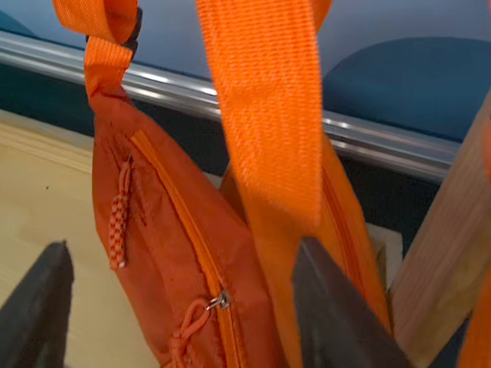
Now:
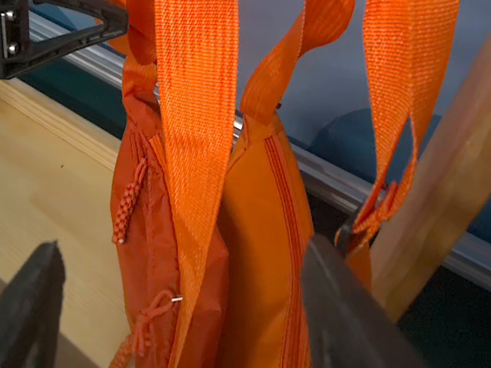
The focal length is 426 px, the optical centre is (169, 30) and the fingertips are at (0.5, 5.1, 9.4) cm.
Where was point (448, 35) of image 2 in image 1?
out of view
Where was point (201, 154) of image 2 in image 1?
[276, 104]
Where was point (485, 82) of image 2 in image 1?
out of view
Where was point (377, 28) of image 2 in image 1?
out of view
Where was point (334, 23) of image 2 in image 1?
out of view
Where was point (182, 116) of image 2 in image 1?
[240, 61]
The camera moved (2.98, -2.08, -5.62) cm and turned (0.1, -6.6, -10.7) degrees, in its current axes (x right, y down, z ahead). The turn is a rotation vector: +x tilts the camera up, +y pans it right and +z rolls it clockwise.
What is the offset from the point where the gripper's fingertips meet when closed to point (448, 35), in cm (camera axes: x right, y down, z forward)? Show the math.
Same point in image 1: out of view, so can't triangulate
Depth ≈ 15.1 cm
Right of the camera = (x − centre x) × depth ÷ focal length = (448 − 169) × 15.1 ÷ 426 = 9.9 cm
Down from the camera = (y − centre y) × depth ÷ focal length = (35 − 30) × 15.1 ÷ 426 = 0.2 cm
Offset = (right, down, depth) − fingertips = (9.9, 0.2, 15.1) − (0.5, 5.1, 9.4) = (9.4, -4.9, 5.7) cm
Between the fingers? no
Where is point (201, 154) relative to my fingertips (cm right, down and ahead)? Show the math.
Same point in image 1: (276, 104)
Lens distortion: small
Corrected for the turn = (276, 104) rotated by (-0.1, 6.6, 10.7) degrees = (313, 131)
Shift in x = 313 − 201 = 112 px
Pixels from centre = 313 − 169 = 144 px
Depth = (focal length × move right − pixels from centre × move ahead) ÷ shift = (426 × 2.98 − 144 × (-5.62)) ÷ 112 = (1269.48 − (-809.28)) ÷ 112 = 2078.76 ÷ 112 = 18.6 cm
Right of the camera ≈ 1.4 cm
Down from the camera ≈ 5.1 cm
Offset = (right, down, depth) − fingertips = (1.4, 5.1, 18.6) − (0.5, 5.1, 9.4) = (0.9, 0.0, 9.2) cm
Between the fingers? no
